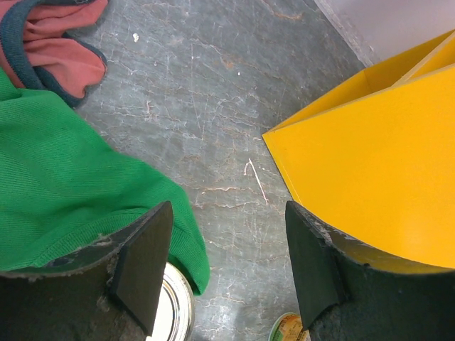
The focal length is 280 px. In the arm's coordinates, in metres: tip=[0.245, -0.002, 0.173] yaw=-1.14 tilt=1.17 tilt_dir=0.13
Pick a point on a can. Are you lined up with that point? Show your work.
Can: pixel (174, 320)
Spot straight below the gripper: (136, 215)
Gap right in the picture ≈ -0.001 m
Gap up in the picture ≈ -0.072 m
Picture right, in the arm's axes = (cos(yaw), sin(yaw)) = (cos(-1.14), sin(-1.14)) = (0.418, -0.909)
Picture up, in the arm's axes = (-sin(yaw), cos(yaw)) = (0.909, 0.418)
Move = gap right * picture right + gap up * picture up = -0.001 * (0.418, -0.909) + (-0.072) * (0.909, 0.418) = (-0.066, -0.029) m
New position = tip + move = (0.245, -0.002) + (-0.066, -0.029) = (0.179, -0.031) m
Distance to move = sqrt((-0.066)^2 + (-0.029)^2) = 0.072 m
Lined up (within 0.02 m)? 0.072 >= 0.02, so no
